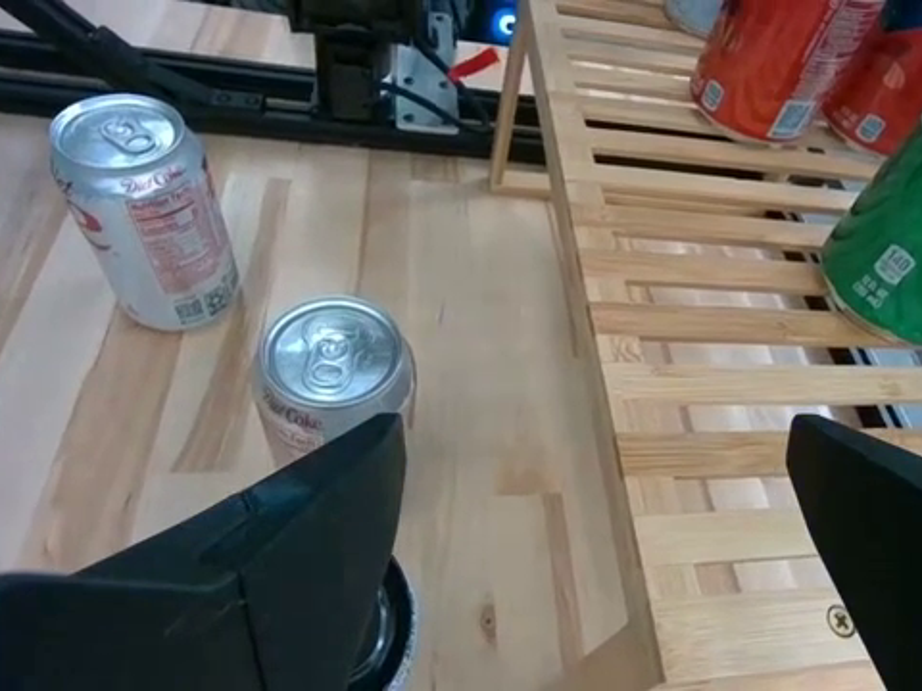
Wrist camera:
- Which side of the silver can at (335, 367), left or right as the camera sees it, would you poke so that it slides farther from the red can at (782, 47)?
- Right.
- Which direction, right or left, would the silver can at (335, 367) need to go to end up on the other side of the red can at (782, 47) as seen by the camera?
- Right.
- Counting pixel rows from the top of the image, which of the red can at (782, 47) or the silver can at (335, 367) has the higher row index?
- The silver can.
